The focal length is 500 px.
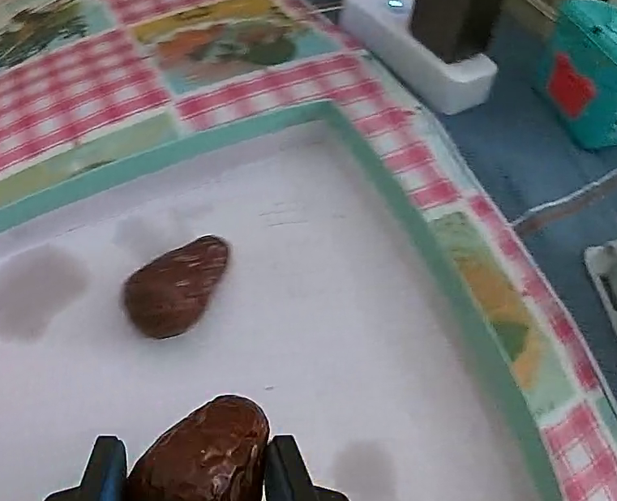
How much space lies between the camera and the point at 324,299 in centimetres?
22.4

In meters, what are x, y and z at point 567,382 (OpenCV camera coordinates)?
(0.132, 0.058, 0.219)

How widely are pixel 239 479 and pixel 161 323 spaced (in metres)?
0.101

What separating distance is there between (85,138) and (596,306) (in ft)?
0.989

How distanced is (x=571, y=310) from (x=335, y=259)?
132mm

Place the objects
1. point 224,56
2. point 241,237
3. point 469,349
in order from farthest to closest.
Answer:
point 224,56 → point 241,237 → point 469,349

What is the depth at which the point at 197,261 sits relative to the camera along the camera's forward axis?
0.664 ft

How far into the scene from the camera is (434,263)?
0.218 meters

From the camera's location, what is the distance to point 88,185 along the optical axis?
0.727ft

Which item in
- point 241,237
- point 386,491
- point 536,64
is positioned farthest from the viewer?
point 536,64

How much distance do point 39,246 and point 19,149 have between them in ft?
0.243

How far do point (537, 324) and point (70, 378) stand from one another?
0.740 feet

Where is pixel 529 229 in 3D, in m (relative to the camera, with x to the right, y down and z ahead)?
(0.126, -0.015, 0.263)

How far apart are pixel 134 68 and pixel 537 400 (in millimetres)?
301

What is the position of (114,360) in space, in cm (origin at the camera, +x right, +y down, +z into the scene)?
(-8.3, 4.7, 19.9)

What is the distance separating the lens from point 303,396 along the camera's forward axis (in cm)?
20.0

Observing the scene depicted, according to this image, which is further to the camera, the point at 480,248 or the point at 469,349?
the point at 480,248

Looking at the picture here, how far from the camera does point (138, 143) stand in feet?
0.856

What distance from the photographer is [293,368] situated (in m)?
0.206

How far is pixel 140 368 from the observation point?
19.8cm

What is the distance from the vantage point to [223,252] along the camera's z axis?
21.4 cm

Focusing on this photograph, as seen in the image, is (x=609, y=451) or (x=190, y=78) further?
(x=190, y=78)

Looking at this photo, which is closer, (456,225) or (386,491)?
(386,491)
